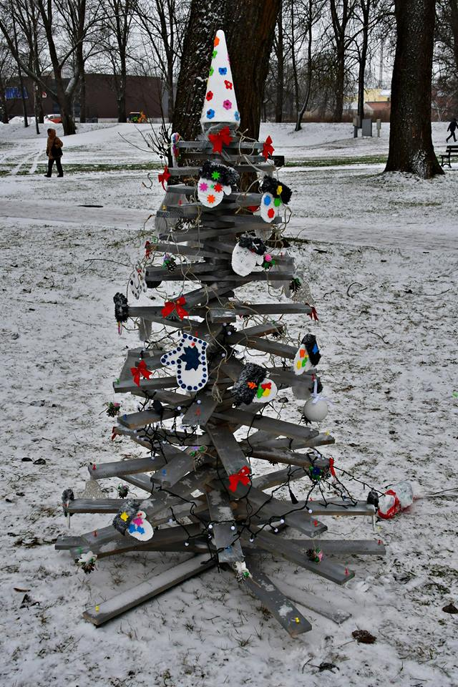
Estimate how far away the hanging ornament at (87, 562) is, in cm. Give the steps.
Opposite edges: (96, 555), (81, 569)
Physical size ≈ 10.2 cm
Size in pixels = sqrt((96 - 81)^2 + (569 - 555)^2) = 21 px
Focal length ≈ 670 px
Distance from the camera = focal length * physical size / size in pixels = 670 * 10.2 / 21 = 325.4 cm
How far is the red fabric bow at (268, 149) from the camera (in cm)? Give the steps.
Opposite edges: (269, 135), (265, 160)
Physical size ≈ 11.4 cm
Size in pixels = sqrt((269 - 265)^2 + (160 - 135)^2) = 25 px
Distance from the camera = focal length * physical size / size in pixels = 670 * 11.4 / 25 = 305.5 cm
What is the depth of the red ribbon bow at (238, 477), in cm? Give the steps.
Opposite edges: (228, 484), (250, 474)
Physical size ≈ 10.5 cm
Size in pixels = sqrt((250 - 228)^2 + (484 - 474)^2) = 24 px
Distance from the camera = focal length * physical size / size in pixels = 670 * 10.5 / 24 = 293.1 cm
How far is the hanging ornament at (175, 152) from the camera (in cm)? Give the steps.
Opposite edges: (175, 132), (175, 167)
Physical size ≈ 16.1 cm
Size in pixels = 167 - 132 = 35 px
Distance from the camera = focal length * physical size / size in pixels = 670 * 16.1 / 35 = 308.2 cm
